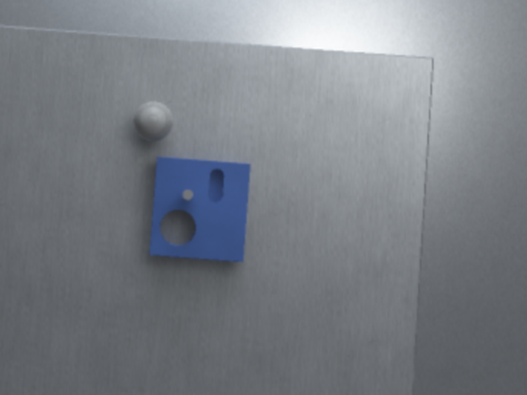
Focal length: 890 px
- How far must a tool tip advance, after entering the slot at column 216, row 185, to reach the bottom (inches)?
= 0.4
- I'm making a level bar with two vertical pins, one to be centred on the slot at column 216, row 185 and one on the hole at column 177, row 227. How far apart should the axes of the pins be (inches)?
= 2.2
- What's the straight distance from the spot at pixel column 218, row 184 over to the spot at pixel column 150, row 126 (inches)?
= 3.6
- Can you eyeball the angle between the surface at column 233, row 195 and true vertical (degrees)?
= 90
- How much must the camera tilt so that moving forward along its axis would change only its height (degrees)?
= 5
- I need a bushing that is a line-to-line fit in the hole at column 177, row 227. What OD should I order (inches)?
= 1.4
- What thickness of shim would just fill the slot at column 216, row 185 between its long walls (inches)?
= 0.6
